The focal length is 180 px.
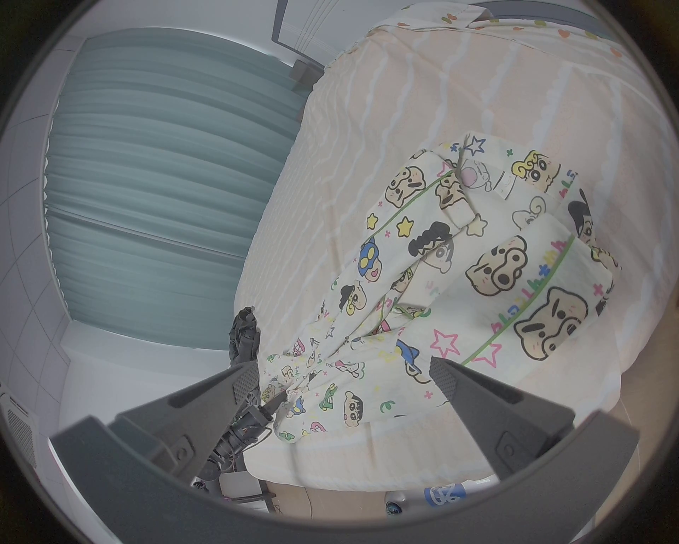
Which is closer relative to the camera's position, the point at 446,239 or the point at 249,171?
the point at 446,239

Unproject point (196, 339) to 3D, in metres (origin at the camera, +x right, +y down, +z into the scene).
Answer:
(-1.918, 0.898, 2.000)

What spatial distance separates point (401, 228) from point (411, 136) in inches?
5.66

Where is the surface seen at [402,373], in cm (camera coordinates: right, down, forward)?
(7.0, 11.0, 17.9)

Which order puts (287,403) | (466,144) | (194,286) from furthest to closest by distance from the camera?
(194,286), (287,403), (466,144)

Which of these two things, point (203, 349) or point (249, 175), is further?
point (203, 349)

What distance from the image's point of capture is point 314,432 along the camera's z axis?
0.917 ft

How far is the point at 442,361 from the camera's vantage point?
7.8 cm

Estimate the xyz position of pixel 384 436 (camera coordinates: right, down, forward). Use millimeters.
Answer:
(56, 200, 175)

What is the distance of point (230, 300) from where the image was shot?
191.1 centimetres

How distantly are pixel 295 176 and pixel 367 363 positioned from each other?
2.560 feet

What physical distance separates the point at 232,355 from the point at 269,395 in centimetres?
40.1

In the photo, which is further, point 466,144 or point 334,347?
point 334,347

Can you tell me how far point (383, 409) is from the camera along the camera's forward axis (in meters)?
0.176

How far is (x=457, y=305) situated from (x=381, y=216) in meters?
0.140

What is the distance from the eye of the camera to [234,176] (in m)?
1.257

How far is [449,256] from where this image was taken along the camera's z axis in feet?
0.554

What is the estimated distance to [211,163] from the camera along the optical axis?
1.116 metres

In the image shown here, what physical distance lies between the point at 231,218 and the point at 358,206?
1541 millimetres

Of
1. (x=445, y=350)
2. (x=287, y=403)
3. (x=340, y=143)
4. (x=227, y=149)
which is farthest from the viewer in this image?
(x=227, y=149)

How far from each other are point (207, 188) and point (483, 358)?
1778 millimetres

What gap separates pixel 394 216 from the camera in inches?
8.19

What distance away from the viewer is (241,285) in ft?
4.503
